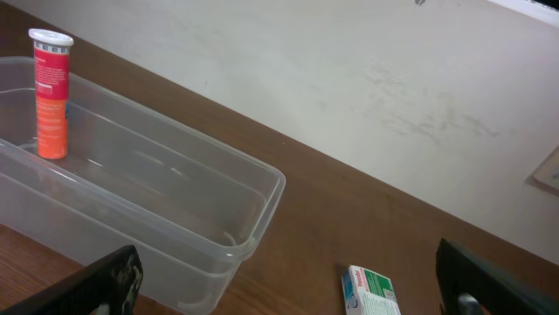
The gripper is lined up with the white cap once it moves 219 mm to the left and 62 mm up.
